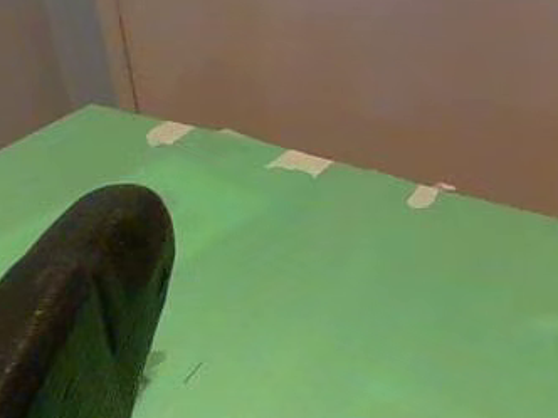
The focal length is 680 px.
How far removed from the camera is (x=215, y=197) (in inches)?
21.93

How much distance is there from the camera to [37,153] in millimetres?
637

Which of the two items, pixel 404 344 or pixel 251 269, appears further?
pixel 251 269

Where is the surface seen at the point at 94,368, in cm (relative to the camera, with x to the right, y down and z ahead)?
(-2.0, 1.7, 7.6)

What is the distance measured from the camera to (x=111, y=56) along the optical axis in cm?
111.6

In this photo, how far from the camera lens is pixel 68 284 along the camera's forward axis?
0.242 ft

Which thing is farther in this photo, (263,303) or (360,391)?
(263,303)

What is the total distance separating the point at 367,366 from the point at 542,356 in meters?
0.104

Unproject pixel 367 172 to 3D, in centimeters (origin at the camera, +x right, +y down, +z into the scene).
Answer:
(7.5, -3.1, 58.3)

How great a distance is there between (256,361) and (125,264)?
1.075 feet

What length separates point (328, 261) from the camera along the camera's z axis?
0.481 metres

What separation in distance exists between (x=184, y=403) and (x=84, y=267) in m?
0.318

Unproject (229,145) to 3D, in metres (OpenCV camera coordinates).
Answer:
(-0.046, -0.059, 0.632)

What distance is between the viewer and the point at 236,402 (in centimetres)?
37.7

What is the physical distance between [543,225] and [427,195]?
0.094 meters

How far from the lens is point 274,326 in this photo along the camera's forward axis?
16.78 inches

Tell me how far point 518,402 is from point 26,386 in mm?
354

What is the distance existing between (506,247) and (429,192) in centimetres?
8.9

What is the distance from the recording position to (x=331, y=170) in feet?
1.926

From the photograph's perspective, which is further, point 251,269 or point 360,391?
point 251,269

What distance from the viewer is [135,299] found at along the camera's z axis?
0.290 ft
